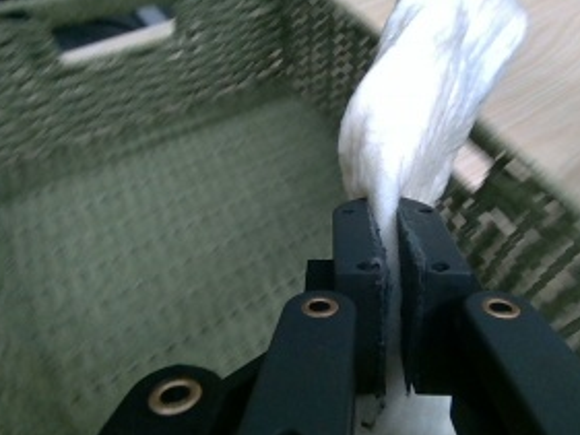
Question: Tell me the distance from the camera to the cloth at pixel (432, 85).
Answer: 11.8 cm.

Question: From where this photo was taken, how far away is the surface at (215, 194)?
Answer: 34.7 cm.

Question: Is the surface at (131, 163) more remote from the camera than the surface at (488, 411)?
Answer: Yes.

